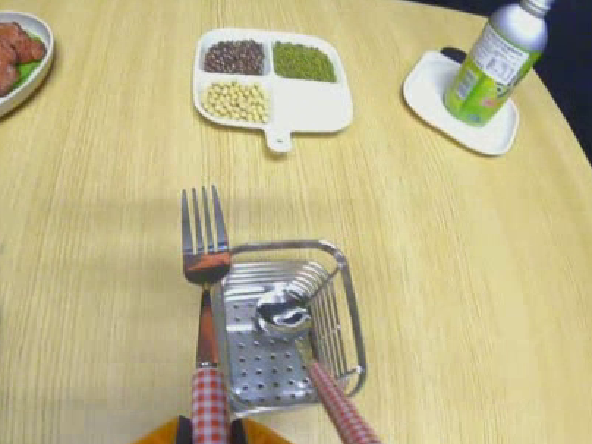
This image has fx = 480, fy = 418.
How far off is point (222, 2) from point (163, 286) in inches? Format: JSON
Answer:
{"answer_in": 17.1}
Depth to point (308, 189), please. (Unit: inches) Format: JSON
Answer:
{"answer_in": 16.2}
From this vantage point, how far off is point (222, 2) in inches? Format: JSON
Answer:
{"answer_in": 21.7}
Need the farther of point (163, 286) and point (56, 10) from the camera. Format: JSON
Answer:
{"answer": "point (56, 10)"}
Tell me how far into the scene point (28, 339) sits, measured from the camera. (Unit: inches) Format: JSON
Answer:
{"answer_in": 11.7}
How far is point (251, 91) from me, looking through this camera in inches? Format: JSON
Answer:
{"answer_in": 17.3}
what depth is point (581, 125) at
(Unit: inches) Format: JSON
Answer:
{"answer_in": 30.6}
Estimate the true distance between point (581, 125) and point (28, 339). (Unit: inches) Format: JSON
Answer:
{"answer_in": 36.7}
